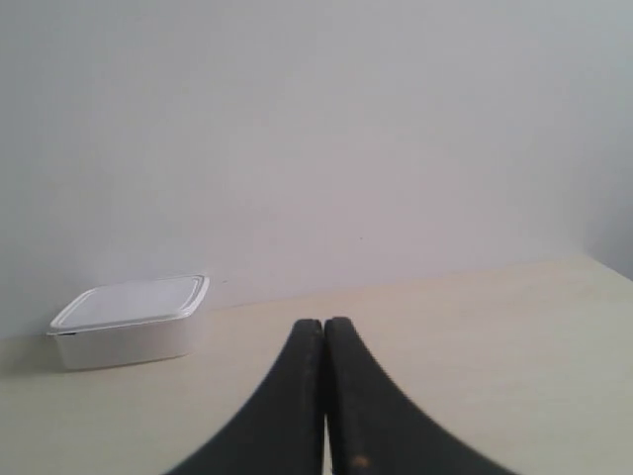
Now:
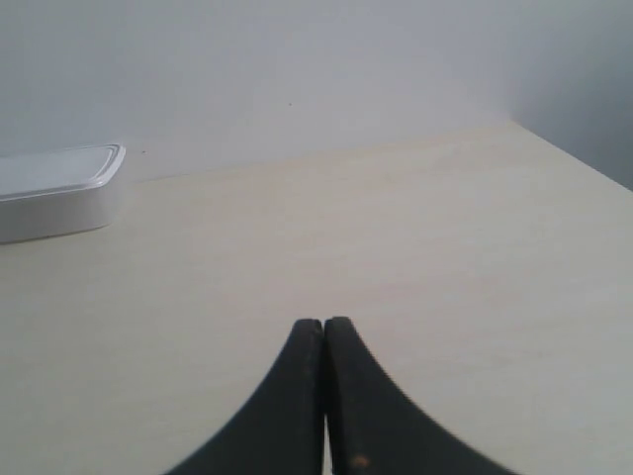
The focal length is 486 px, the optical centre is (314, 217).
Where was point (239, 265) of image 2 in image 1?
hidden
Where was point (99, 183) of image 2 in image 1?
[186, 314]
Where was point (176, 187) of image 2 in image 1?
[252, 316]
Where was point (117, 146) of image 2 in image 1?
[202, 277]
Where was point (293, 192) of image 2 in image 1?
[363, 324]
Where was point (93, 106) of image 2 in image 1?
[186, 241]
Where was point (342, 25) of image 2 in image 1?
[409, 169]
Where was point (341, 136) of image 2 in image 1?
[409, 267]
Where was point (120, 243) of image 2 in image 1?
[200, 372]
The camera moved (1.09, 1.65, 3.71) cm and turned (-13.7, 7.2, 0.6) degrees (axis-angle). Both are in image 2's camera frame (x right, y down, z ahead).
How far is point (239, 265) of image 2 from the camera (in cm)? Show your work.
In image 1: hidden, so can't triangulate
Depth ≈ 50.1 cm
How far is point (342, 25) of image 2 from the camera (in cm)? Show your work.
In image 1: (409, 169)
Lens distortion: small
With the camera's turn undone = (409, 169) rotated by (13.7, -7.2, -0.6) degrees = (349, 47)
Shift in y = 47 - 25 = 22 px
Pixels from centre = 47 - 217 = -170 px
Depth = (focal length · move down - pixels from centre · move ahead) / shift = (486 · 1.65 - (-170) · 3.71) / 22 = (801.9 - (-630.7)) / 22 = 1432.6 / 22 = 65.1 cm
